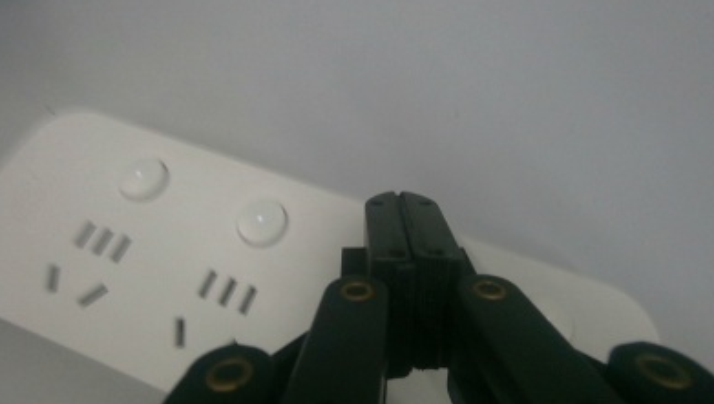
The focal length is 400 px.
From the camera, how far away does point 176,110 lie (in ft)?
0.579

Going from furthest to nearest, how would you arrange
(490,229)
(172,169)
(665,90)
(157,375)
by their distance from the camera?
(665,90) > (490,229) > (172,169) > (157,375)

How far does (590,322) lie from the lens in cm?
10.8

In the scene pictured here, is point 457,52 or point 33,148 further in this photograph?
point 457,52

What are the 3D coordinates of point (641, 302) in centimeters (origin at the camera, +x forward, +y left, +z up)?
(14.2, -10.2, -3.6)

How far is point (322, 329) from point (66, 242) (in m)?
0.100

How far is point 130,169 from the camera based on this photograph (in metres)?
0.126

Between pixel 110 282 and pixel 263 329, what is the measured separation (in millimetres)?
47

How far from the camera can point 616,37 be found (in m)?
0.193

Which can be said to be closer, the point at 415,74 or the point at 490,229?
the point at 490,229

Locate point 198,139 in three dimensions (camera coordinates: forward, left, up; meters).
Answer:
(0.170, 0.068, 0.027)

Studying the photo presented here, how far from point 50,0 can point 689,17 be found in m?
0.328

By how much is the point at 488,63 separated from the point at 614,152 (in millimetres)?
67

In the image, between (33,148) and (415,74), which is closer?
(33,148)

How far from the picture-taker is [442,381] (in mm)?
83

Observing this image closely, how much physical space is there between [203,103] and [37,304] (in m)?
0.102

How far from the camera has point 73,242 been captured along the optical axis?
0.118 metres

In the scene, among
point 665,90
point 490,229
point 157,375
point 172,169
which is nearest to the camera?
point 157,375

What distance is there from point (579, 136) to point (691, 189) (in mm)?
47

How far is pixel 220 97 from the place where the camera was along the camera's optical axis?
0.587 feet

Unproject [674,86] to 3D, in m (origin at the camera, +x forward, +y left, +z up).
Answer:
(0.181, -0.145, 0.053)

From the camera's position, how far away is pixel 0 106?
17.7 centimetres

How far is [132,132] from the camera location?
134 mm
